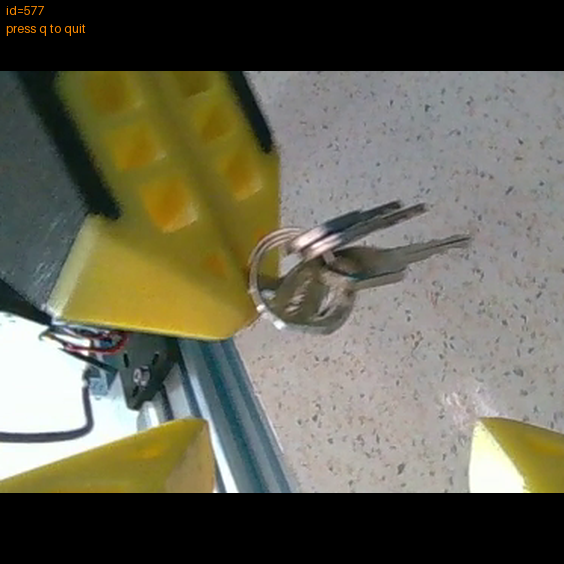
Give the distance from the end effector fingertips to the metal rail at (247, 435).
11.1 in
